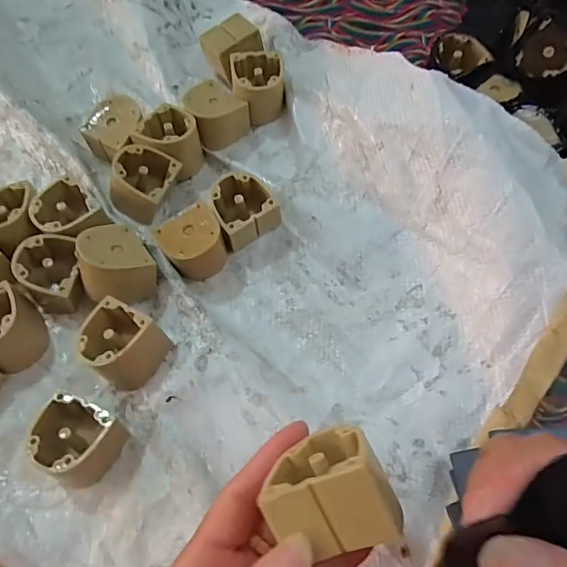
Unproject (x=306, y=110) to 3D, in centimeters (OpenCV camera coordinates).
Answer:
(2.0, -15.4, 42.6)

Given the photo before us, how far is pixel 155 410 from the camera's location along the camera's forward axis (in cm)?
32.2

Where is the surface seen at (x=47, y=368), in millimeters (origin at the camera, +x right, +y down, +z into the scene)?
(-173, 62, 349)

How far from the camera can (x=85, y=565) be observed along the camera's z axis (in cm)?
29.2

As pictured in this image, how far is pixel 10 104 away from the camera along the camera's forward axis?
16.77 inches

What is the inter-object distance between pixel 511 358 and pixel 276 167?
0.806 feet

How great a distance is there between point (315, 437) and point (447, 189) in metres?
0.217

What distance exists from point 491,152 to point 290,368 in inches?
8.17

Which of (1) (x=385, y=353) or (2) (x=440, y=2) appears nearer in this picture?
(1) (x=385, y=353)

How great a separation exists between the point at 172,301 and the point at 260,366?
84 millimetres

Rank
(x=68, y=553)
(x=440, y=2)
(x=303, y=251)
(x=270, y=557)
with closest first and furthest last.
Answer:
(x=270, y=557), (x=68, y=553), (x=303, y=251), (x=440, y=2)

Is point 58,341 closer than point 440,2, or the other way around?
point 58,341

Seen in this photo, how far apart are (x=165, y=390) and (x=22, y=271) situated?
5.29 inches

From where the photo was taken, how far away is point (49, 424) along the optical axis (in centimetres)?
30.1

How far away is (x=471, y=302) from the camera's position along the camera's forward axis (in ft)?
1.120

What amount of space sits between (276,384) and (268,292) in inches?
3.11

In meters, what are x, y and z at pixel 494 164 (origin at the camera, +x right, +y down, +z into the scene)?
(0.147, -0.083, 0.332)

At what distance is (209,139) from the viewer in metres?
0.428

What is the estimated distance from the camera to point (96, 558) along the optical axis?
295mm

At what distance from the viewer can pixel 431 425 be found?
323mm

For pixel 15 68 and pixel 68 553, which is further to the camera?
pixel 15 68

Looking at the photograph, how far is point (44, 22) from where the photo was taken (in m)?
0.523

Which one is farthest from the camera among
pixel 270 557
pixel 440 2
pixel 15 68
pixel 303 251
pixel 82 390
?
pixel 440 2
